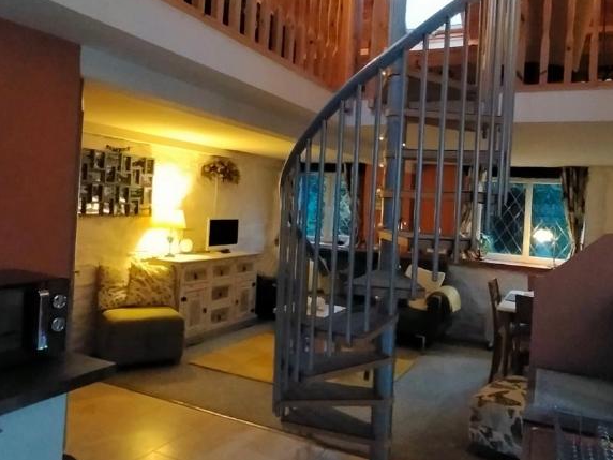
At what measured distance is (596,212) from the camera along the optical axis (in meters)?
5.07

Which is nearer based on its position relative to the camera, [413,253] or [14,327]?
[14,327]

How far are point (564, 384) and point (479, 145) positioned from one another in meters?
1.02

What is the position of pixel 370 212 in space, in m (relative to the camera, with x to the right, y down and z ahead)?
(0.29, -0.08, 2.01)

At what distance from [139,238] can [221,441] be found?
2.53 metres

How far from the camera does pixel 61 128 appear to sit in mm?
2054

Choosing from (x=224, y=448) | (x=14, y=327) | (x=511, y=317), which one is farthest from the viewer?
(x=511, y=317)

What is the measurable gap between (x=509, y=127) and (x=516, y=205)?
155 inches

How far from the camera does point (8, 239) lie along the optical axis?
193 cm

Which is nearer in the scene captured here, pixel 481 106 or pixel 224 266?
pixel 481 106

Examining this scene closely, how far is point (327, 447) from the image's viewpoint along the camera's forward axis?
2912 millimetres

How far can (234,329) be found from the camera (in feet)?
18.0

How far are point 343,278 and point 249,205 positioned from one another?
3.53 meters

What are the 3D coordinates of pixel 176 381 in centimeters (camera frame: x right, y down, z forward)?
(-104, 123, 397)

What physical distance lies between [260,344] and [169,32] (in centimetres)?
364

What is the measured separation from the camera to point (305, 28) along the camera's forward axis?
117 inches

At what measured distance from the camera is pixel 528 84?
9.32 ft

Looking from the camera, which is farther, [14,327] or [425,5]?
[425,5]

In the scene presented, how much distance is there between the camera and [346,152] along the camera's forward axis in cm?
493

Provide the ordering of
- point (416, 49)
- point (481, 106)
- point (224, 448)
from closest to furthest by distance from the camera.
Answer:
1. point (481, 106)
2. point (224, 448)
3. point (416, 49)

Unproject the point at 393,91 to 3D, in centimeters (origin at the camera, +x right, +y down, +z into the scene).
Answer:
(45, -70, 228)

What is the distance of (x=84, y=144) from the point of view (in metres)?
4.22

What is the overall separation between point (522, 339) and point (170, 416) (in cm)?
266
